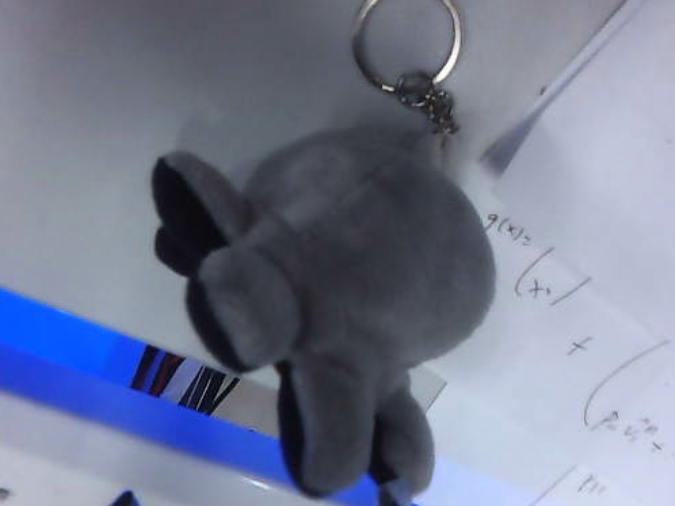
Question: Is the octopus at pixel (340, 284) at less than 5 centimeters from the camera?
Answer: no

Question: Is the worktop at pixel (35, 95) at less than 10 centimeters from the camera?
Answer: no

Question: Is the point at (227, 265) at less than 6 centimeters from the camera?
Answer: no

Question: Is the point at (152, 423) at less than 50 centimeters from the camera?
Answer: yes

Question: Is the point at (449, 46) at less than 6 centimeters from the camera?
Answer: no

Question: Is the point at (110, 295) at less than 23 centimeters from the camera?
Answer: yes

